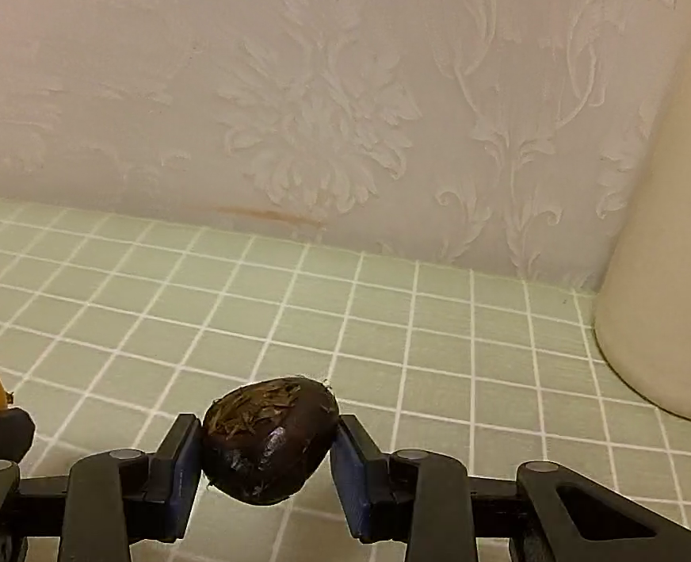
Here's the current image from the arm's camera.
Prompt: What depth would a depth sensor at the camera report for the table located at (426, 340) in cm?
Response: Approximately 33.7 cm.

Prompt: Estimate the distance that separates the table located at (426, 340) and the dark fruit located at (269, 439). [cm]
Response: About 22.1 cm.

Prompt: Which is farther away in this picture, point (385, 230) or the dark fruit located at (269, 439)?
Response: I think point (385, 230).

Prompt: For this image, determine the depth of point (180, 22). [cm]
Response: The depth is 36.5 cm.

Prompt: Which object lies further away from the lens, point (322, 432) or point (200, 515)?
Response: Point (200, 515) is further away.

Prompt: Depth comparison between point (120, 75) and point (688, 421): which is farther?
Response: It's point (120, 75).

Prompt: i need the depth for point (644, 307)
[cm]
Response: Roughly 29.7 cm.

